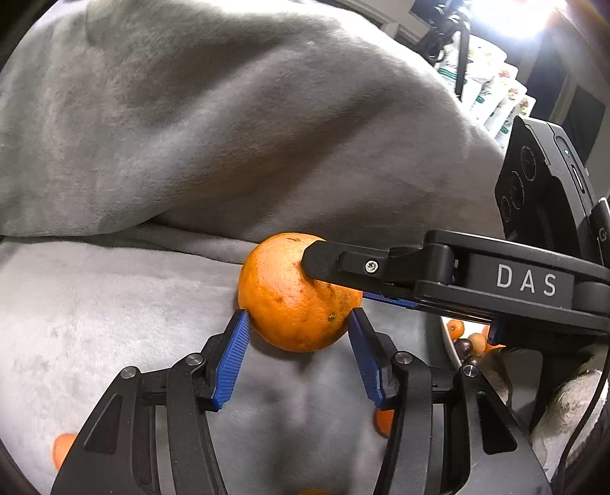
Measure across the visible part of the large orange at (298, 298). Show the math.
Physical size ≈ 7.1 cm
Endpoints: (258, 244), (332, 344)
Apparent size = sqrt((332 - 258)^2 + (344 - 244)^2) = 124 px
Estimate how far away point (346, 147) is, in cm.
15.1
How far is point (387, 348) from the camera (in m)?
0.082
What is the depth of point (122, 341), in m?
0.109
